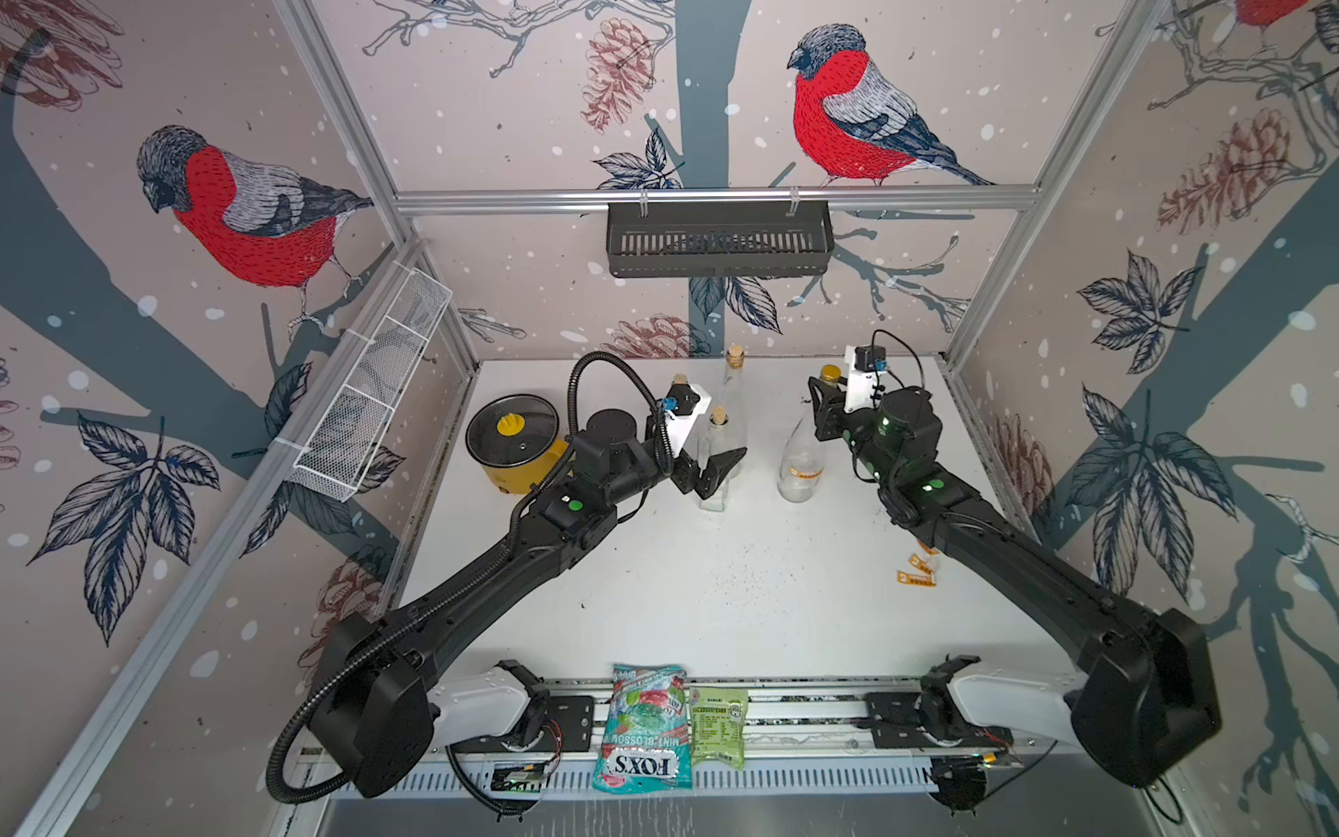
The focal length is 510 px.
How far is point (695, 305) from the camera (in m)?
1.169
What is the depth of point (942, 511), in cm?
56.2
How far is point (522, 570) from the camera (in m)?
0.503
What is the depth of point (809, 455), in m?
0.950
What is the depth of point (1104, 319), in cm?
78.3
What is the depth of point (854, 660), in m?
0.806
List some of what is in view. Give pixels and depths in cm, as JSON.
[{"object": "square glass bottle with cork", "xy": [681, 388], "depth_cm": 60.8}, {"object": "black hanging wire shelf", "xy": [641, 244], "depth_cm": 94.9}, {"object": "yellow pot with glass lid", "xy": [515, 442], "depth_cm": 92.4}]
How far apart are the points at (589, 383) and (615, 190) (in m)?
0.568
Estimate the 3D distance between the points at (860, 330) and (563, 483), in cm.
87.8
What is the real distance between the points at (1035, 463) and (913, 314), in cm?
41.0
